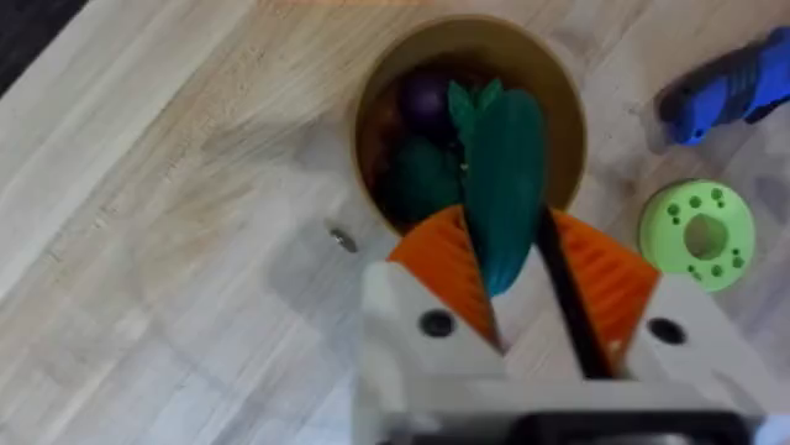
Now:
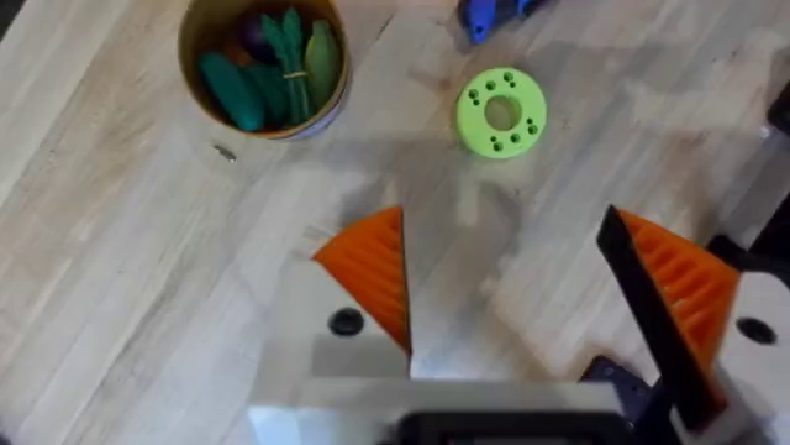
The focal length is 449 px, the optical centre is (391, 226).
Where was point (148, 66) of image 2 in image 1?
[254, 112]
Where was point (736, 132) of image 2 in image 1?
out of view
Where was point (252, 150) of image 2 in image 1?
[379, 242]
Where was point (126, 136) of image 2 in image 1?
[211, 202]
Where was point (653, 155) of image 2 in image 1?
out of view
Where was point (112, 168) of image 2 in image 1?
[186, 243]
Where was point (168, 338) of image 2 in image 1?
out of view
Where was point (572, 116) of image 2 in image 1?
[774, 247]
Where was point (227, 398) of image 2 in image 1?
out of view
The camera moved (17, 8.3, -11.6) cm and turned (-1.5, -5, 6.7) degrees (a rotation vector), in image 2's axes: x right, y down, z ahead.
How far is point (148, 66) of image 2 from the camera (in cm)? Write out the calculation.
In image 1: (254, 112)
Lens distortion: small
Without the rotation = (254, 112) rotated by (1.5, 5, -6.7) degrees = (282, 117)
Disparity in x = 282 − 148 = 134 px
Pixels from centre = 282 − 391 = -109 px
Depth = (focal length × move right − pixels from centre × move ahead) ÷ disparity = (449 × 17 − (-109) × (-11.6)) ÷ 134 = (7633 − 1264.4) ÷ 134 = 6368.6 ÷ 134 = 47.5 cm
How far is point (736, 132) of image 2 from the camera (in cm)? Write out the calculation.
In image 1: out of view, so can't triangulate
Estimated depth ≈ 46.7 cm
